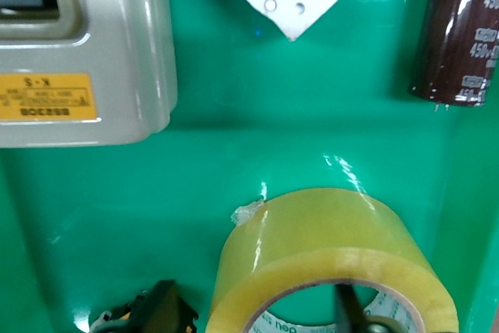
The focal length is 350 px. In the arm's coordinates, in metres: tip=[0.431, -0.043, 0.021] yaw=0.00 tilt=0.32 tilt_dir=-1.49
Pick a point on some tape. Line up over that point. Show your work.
Tape: pixel (320, 242)
Where the gripper would land: (255, 292)
Gap right in the image ~ 0.027 m
Gap up in the image ~ 0.036 m
Image right, in the arm's axes = (cos(yaw), sin(yaw)) = (cos(0.00), sin(0.00)) = (1.000, 0.000)
Image up, in the arm's axes = (-sin(yaw), cos(yaw)) = (0.000, 1.000)
Move = gap right * image right + gap up * image up = 0.027 * (1.000, 0.000) + 0.036 * (0.000, 1.000) = (0.027, 0.036) m
Goal = tip + move = (0.431, -0.043) + (0.027, 0.036) = (0.458, -0.007) m
Distance to move = sqrt(0.027**2 + 0.036**2) = 0.045 m
Already lined up (within 0.02 m)? 0.045 >= 0.02, so no
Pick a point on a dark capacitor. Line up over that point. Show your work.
Dark capacitor: pixel (465, 27)
Where the gripper would land: (255, 292)
Gap right in the image ~ 0.080 m
Gap up in the image ~ 0.114 m
Image right, in the arm's axes = (cos(yaw), sin(yaw)) = (cos(0.00), sin(0.00)) = (1.000, 0.000)
Image up, in the arm's axes = (-sin(yaw), cos(yaw)) = (0.000, 1.000)
Move = gap right * image right + gap up * image up = 0.080 * (1.000, 0.000) + 0.114 * (0.000, 1.000) = (0.080, 0.114) m
Goal = tip + move = (0.431, -0.043) + (0.080, 0.114) = (0.511, 0.071) m
Distance to move = sqrt(0.080**2 + 0.114**2) = 0.139 m
Already lined up (within 0.02 m)? 0.139 >= 0.02, so no
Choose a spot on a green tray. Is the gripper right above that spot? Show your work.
Green tray: pixel (258, 119)
Where the gripper would land: (255, 292)
Gap right in the image ~ 0.003 m
Gap up in the image ~ 0.076 m
Image right, in the arm's axes = (cos(yaw), sin(yaw)) = (cos(0.00), sin(0.00)) = (1.000, 0.000)
Image up, in the arm's axes = (-sin(yaw), cos(yaw)) = (0.000, 1.000)
Move = gap right * image right + gap up * image up = 0.003 * (1.000, 0.000) + 0.076 * (0.000, 1.000) = (0.003, 0.076) m
Goal = tip + move = (0.431, -0.043) + (0.003, 0.076) = (0.434, 0.033) m
Distance to move = sqrt(0.003**2 + 0.076**2) = 0.076 m
Lined up (within 0.02 m)? 0.076 >= 0.02, so no
